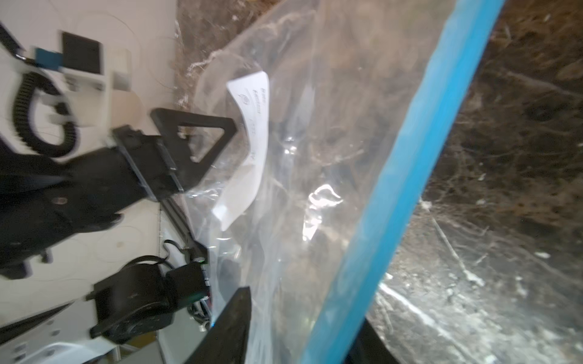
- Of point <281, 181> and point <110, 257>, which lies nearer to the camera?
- point <281, 181>
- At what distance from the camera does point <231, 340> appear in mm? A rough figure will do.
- 67 mm
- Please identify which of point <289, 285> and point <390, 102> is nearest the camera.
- point <390, 102>
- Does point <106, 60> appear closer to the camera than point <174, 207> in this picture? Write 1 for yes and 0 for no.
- 1
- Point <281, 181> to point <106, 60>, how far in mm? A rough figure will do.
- 192 mm
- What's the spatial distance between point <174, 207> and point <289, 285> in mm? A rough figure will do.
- 387 mm
